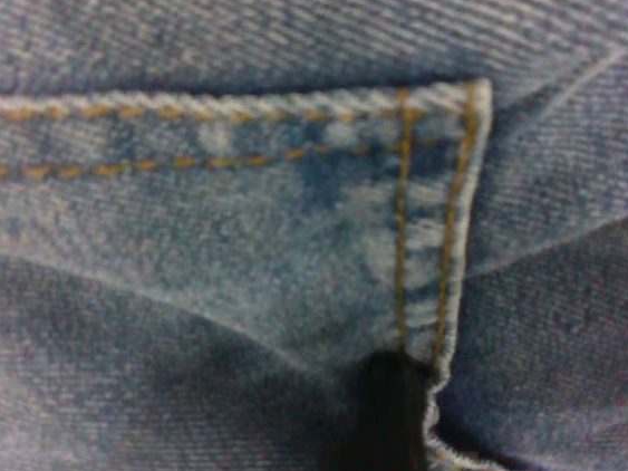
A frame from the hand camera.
Which of the spot at pixel (261, 361) or the spot at pixel (13, 76) is the shorter distance from the camera? Tell me briefly.
Answer:
That's the spot at pixel (13, 76).
Nearer to camera: the spot at pixel (589, 444), or the spot at pixel (281, 60)? Tell me briefly.
Answer:
I'd say the spot at pixel (281, 60).
What's the distance from my viewpoint to the spot at pixel (103, 289)? Tell me briefly.
Answer:
Depth: 9.6 cm.
Could you check if the spot at pixel (317, 386) is closer to the camera than 20 cm? Answer yes or no.
Answer:
Yes.
